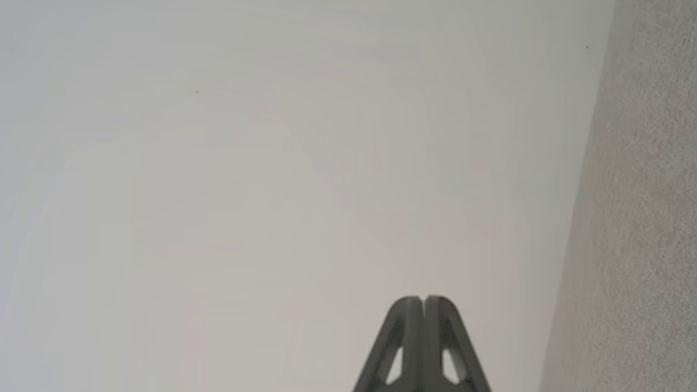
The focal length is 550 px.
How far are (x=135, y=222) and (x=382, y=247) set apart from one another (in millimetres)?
267

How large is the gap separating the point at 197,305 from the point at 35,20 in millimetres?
329

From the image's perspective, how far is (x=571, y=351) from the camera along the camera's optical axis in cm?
37.4

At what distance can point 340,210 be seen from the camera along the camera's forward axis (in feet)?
1.973

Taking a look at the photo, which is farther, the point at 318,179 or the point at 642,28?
the point at 318,179

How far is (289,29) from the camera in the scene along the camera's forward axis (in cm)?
54.5

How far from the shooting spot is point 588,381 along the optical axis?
1.105 ft

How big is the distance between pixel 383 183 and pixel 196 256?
0.730ft

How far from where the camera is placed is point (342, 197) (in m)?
0.596

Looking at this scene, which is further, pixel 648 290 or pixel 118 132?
pixel 118 132

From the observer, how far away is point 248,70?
56.1cm

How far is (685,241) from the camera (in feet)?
0.715

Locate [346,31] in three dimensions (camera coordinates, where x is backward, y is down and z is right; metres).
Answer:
(-0.541, -0.160, 0.000)

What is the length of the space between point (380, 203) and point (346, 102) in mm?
114

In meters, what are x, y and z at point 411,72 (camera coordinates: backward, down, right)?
(-0.550, -0.124, 0.064)

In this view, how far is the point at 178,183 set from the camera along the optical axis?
1.967ft

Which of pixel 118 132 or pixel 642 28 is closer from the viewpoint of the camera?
pixel 642 28

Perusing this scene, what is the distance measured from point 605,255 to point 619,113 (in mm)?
86

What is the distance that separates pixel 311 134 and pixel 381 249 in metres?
0.150

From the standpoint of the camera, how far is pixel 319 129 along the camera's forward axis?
0.575m

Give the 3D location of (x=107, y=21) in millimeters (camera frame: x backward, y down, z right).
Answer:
(-554, -166, -227)
